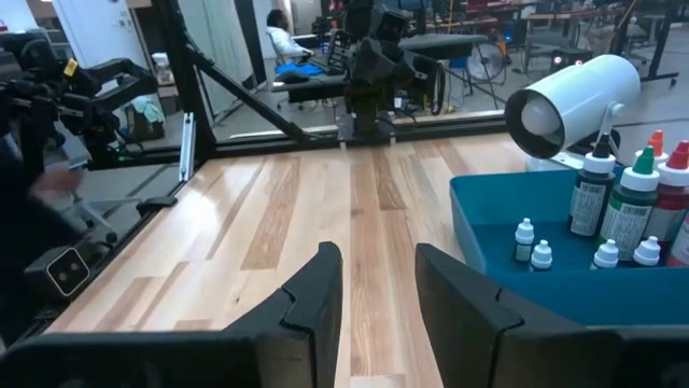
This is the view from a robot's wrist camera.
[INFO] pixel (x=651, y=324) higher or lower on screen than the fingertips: lower
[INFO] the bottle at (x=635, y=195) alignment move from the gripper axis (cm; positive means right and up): 27, -6
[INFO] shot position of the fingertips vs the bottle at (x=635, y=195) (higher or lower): lower
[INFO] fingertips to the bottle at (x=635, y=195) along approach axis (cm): 21
